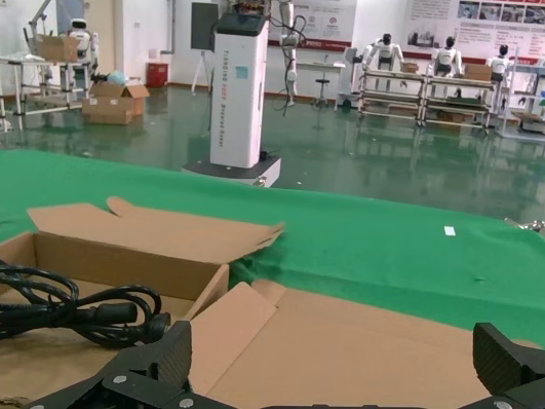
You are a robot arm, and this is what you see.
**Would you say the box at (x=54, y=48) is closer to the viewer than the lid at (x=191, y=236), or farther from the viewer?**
Farther

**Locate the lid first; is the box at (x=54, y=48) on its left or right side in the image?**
Left

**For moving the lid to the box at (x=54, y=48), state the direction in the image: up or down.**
Up

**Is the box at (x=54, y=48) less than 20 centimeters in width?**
No

